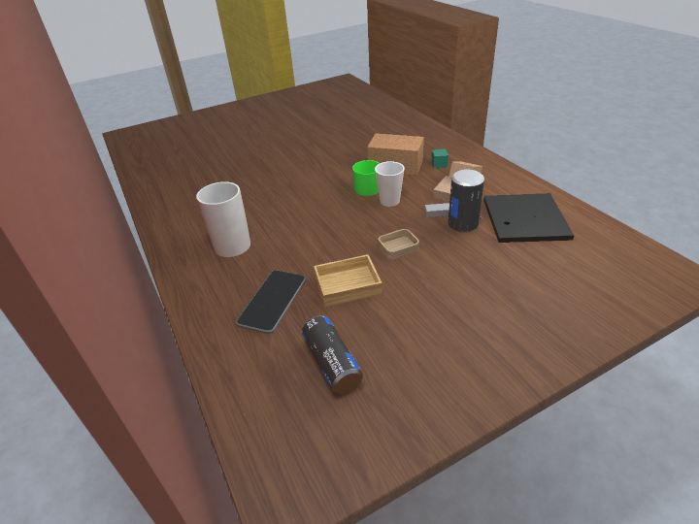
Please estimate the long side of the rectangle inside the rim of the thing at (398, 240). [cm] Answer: 6.7
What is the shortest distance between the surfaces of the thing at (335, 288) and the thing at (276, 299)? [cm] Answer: 1.9
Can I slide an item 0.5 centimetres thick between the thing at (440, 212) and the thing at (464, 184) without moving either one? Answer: yes
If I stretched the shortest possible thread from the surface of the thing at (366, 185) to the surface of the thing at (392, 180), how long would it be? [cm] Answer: 1.6
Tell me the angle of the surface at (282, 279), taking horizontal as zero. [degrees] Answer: 0
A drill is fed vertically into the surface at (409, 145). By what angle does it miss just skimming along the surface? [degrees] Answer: 89
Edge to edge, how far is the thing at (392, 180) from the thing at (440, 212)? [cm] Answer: 6.6
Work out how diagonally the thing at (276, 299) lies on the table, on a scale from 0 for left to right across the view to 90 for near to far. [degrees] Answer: 70
